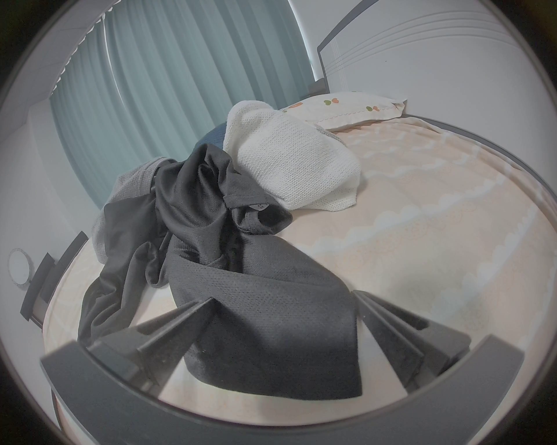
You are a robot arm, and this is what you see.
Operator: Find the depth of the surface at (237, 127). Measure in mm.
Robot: 125 millimetres
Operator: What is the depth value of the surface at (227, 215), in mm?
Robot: 121 millimetres
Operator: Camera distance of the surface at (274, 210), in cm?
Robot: 12.8 centimetres
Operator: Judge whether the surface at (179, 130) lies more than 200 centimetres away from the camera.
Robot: no
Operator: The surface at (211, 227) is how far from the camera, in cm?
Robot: 10.7 centimetres
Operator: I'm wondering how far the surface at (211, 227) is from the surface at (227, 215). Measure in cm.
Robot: 1.9 centimetres
